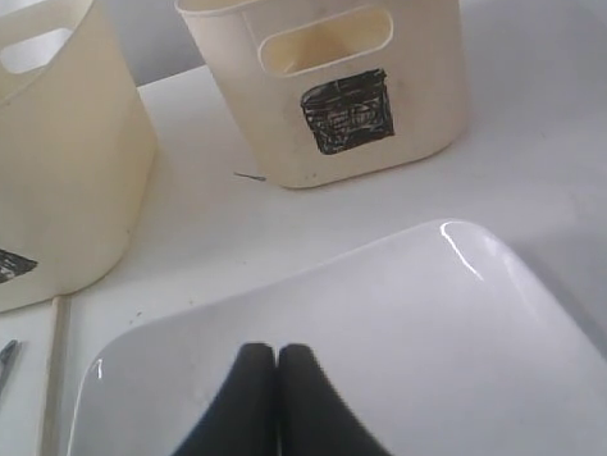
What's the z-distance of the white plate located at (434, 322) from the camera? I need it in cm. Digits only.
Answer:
33.2
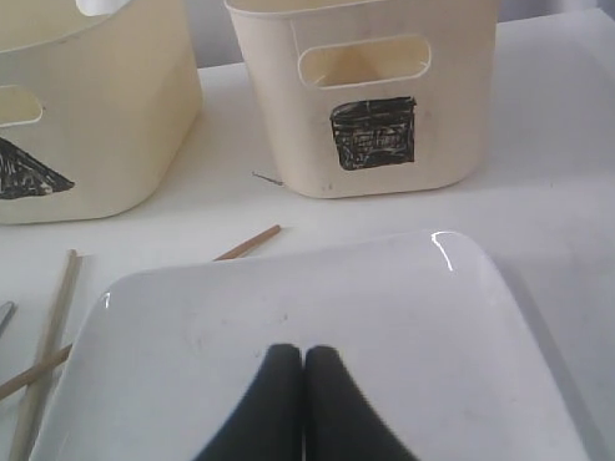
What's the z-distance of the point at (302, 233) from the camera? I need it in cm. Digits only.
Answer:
39.6
